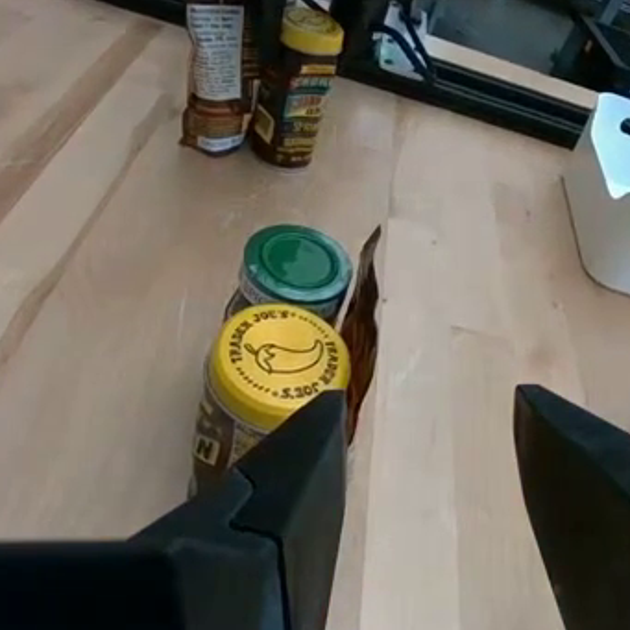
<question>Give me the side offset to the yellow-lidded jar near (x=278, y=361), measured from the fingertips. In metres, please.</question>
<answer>Left by 0.040 m</answer>
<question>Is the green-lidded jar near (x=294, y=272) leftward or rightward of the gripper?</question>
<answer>Left</answer>
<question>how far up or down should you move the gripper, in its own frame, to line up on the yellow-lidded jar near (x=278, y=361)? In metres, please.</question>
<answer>Down by 0.031 m</answer>
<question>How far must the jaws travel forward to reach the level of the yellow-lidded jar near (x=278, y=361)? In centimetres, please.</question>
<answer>About 8.6 cm</answer>
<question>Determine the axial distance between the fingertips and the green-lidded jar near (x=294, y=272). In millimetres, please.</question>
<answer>About 129 mm</answer>
